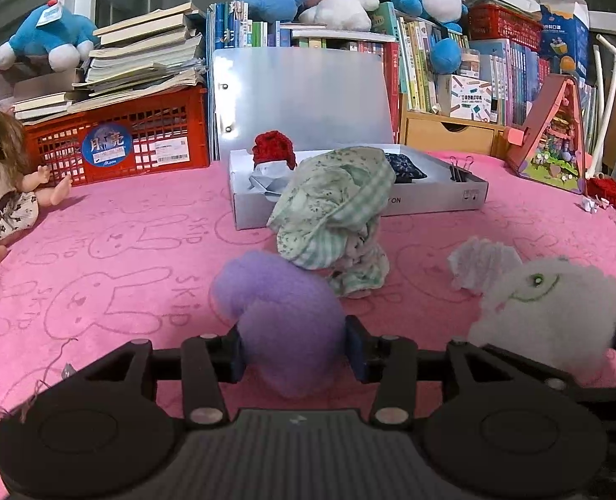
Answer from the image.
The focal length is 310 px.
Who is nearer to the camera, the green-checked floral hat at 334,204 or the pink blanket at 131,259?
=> the green-checked floral hat
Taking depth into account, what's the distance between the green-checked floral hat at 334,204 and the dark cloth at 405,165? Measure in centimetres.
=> 28.3 cm
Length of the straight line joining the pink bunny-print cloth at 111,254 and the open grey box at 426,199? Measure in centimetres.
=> 32.4 cm
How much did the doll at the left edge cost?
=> The photo can't tell me what the doll cost.
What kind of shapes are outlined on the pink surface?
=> Bunny-like outlines
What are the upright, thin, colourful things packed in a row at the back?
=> Books
